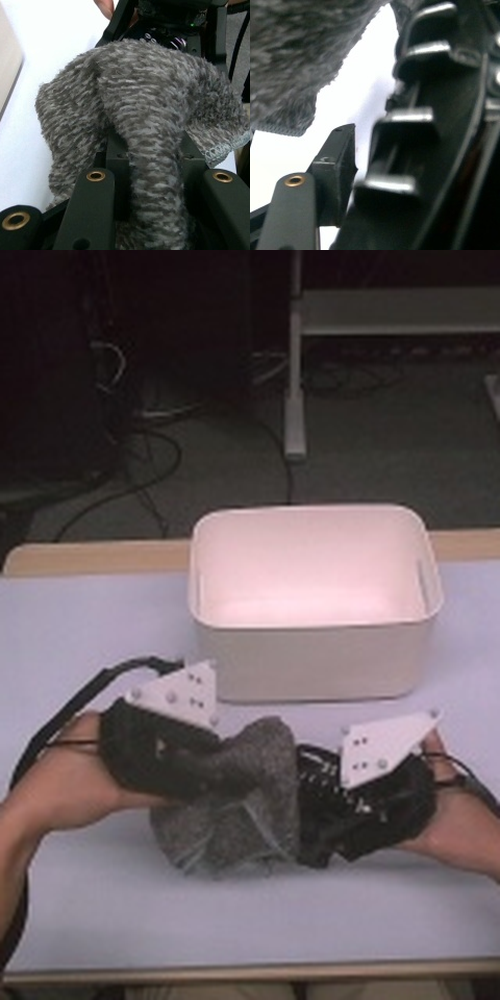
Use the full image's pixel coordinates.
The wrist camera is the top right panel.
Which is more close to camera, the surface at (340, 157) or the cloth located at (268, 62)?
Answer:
the cloth located at (268, 62)
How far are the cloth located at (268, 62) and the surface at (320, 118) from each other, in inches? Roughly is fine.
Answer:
Roughly 6 in in a straight line.
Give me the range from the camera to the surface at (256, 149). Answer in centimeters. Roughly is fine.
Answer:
Maybe 19 cm.
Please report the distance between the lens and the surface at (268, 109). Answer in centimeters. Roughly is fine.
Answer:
I'd estimate 7 cm.
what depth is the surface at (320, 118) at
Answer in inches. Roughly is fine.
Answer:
It's roughly 8 in from the lens.
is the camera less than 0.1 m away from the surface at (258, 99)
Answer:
yes
